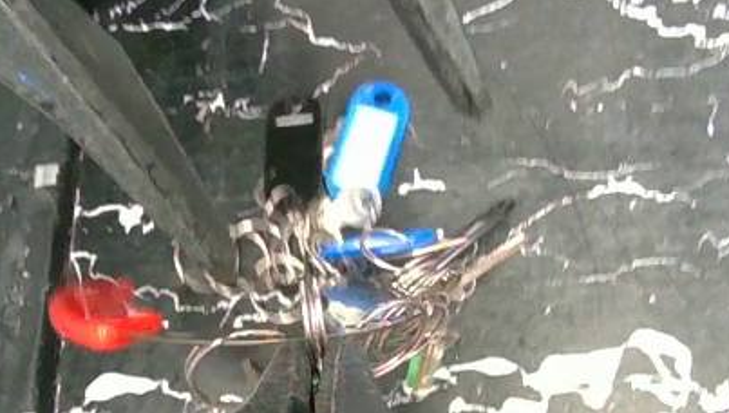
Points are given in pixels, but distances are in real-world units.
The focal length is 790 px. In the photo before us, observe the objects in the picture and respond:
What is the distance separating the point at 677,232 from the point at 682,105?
4.6cm

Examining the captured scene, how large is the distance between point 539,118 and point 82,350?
18.3 centimetres

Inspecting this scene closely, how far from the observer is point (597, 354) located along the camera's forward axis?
9.81 inches

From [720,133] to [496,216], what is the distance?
0.08 metres

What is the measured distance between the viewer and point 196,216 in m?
0.15

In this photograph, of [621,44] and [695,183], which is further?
[621,44]

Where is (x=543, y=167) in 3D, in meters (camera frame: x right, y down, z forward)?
(0.062, -0.013, 0.274)

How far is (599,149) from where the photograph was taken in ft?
0.90

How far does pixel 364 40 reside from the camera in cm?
30.3

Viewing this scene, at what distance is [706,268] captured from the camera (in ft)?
0.83

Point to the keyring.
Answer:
(317, 297)

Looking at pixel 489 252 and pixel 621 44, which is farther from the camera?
pixel 621 44

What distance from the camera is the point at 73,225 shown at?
29.8 cm

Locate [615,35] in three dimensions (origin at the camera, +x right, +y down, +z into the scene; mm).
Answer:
(90, -61, 287)

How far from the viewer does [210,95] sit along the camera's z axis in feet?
1.00

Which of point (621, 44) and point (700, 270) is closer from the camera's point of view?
point (700, 270)

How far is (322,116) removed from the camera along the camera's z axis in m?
0.29

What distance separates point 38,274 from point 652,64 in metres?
0.24
